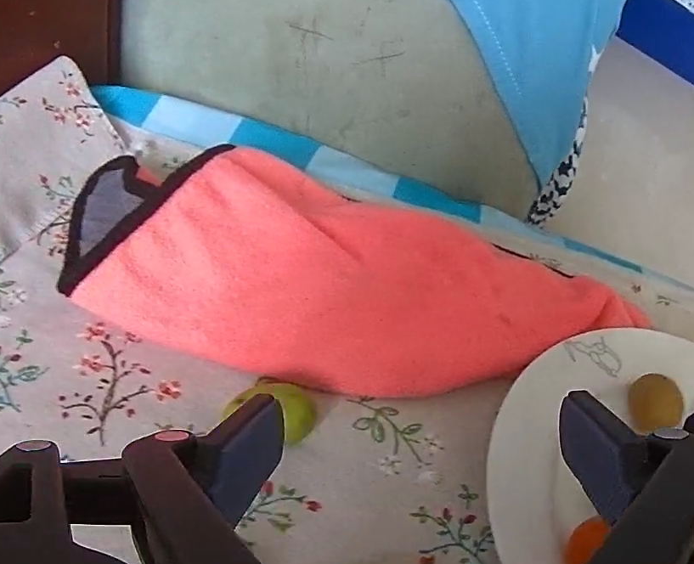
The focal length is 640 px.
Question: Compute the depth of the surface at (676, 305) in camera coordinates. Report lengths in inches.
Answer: 14.0 in

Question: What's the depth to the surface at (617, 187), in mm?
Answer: 1028 mm

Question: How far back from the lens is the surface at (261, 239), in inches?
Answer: 11.4 in

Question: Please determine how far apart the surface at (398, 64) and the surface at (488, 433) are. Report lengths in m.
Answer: 0.218 m

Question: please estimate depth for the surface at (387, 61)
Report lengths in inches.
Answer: 14.3 in

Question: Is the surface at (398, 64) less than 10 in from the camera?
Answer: No

